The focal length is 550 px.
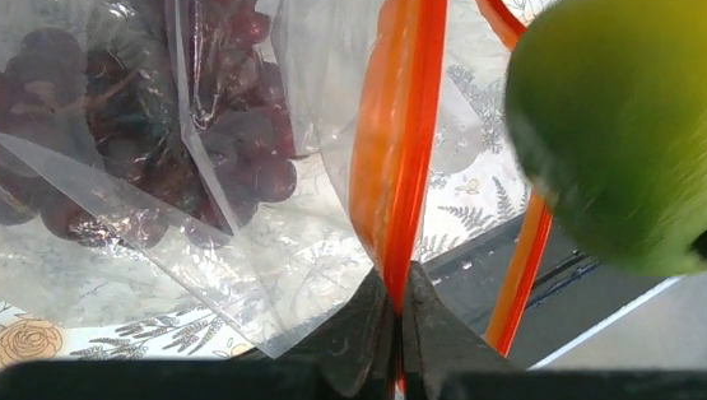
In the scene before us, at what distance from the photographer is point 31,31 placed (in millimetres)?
237

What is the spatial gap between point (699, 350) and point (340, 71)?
48.8 cm

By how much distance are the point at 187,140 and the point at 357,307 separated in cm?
19.2

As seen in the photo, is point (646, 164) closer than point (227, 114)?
Yes

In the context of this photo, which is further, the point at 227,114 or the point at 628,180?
the point at 227,114

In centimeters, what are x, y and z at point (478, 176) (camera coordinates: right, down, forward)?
(8.1, -1.5, 34.8)

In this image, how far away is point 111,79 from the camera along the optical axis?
0.255m

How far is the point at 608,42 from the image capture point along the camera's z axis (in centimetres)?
10.1

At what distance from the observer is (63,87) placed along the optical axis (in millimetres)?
249

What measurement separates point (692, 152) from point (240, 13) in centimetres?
21.8

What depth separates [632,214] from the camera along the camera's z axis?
0.103m

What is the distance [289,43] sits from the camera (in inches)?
10.84

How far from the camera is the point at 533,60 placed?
113 mm

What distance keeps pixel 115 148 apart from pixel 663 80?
0.780 feet

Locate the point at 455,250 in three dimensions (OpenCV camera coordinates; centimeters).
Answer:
(6.9, 3.3, 36.1)

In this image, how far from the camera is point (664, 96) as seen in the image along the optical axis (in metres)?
0.095

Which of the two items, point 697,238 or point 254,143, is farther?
point 254,143
